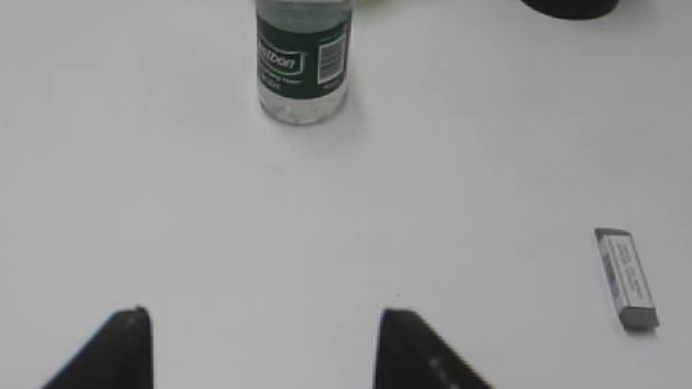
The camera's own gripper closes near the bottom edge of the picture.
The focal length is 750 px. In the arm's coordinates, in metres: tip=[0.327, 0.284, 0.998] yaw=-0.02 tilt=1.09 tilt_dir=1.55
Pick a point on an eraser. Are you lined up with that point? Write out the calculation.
Eraser: pixel (628, 275)
Spot straight below the gripper: below the image
Gap right in the image ≈ 0.197 m
Gap up in the image ≈ 0.165 m
Image right, in the arm's axes = (cos(yaw), sin(yaw)) = (cos(-0.02), sin(-0.02)) = (1.000, -0.020)
Image up, in the arm's axes = (-sin(yaw), cos(yaw)) = (0.020, 1.000)
Move = gap right × image right + gap up × image up = 0.197 × (1.000, -0.020) + 0.165 × (0.020, 1.000) = (0.200, 0.161) m
New position = tip + move = (0.327, 0.284) + (0.200, 0.161) = (0.527, 0.445) m
Distance to move = √(0.200² + 0.161²) = 0.257 m
Lined up (within 0.02 m)? 0.257 ≥ 0.02, so no
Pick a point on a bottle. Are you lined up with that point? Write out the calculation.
Bottle: pixel (301, 23)
Spot straight below the gripper: below the image
Gap right in the image ≈ 0.028 m
Gap up in the image ≈ 0.285 m
Image right, in the arm's axes = (cos(yaw), sin(yaw)) = (cos(-0.02), sin(-0.02)) = (1.000, -0.020)
Image up, in the arm's axes = (-sin(yaw), cos(yaw)) = (0.020, 1.000)
Move = gap right × image right + gap up × image up = 0.028 × (1.000, -0.020) + 0.285 × (0.020, 1.000) = (0.034, 0.284) m
New position = tip + move = (0.327, 0.284) + (0.034, 0.284) = (0.361, 0.568) m
Distance to move = √(0.034² + 0.284²) = 0.286 m
Lined up (within 0.02 m)? 0.286 ≥ 0.02, so no
